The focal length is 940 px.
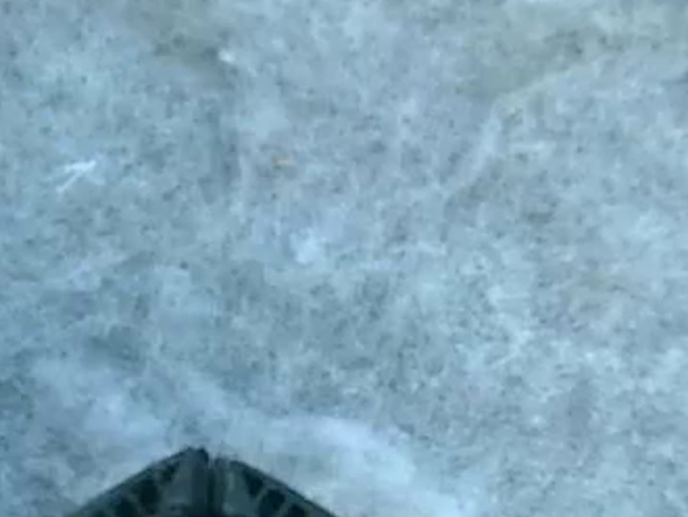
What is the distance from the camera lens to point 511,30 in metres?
0.147

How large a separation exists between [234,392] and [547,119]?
0.062 metres

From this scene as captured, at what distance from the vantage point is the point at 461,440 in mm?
134

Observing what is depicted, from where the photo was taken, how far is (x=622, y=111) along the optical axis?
0.479 ft

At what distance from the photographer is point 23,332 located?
0.428ft

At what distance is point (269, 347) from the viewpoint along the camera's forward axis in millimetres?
133

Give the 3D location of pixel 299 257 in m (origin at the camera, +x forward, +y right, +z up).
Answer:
(0.136, -0.007, 0.000)

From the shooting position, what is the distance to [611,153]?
5.69 inches

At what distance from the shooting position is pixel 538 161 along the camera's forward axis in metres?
0.143

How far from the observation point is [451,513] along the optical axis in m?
0.132

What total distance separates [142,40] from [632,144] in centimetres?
7.5

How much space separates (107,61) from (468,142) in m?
0.055

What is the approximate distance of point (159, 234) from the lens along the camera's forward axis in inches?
5.32

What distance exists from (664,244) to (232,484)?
73 mm

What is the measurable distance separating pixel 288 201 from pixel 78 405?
42 millimetres

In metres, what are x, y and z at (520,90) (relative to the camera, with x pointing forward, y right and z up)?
(0.145, 0.026, 0.025)

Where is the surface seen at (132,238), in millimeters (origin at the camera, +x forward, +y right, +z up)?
(135, -31, 3)

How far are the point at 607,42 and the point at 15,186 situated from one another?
0.091 meters
